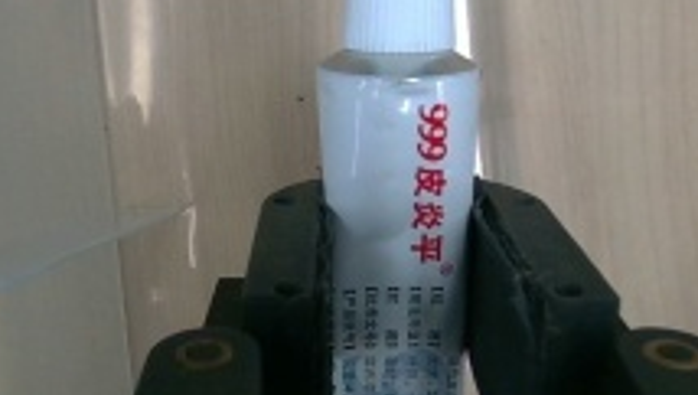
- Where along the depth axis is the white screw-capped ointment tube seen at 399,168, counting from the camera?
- 9 cm.
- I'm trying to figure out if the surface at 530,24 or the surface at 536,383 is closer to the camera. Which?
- The surface at 536,383.
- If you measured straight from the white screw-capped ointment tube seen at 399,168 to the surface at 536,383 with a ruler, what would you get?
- 3 cm.
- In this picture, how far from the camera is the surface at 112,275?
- 17 cm.
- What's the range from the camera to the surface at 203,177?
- 17 cm.
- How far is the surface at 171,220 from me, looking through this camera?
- 17 cm.
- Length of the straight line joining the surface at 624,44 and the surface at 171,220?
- 12 cm.
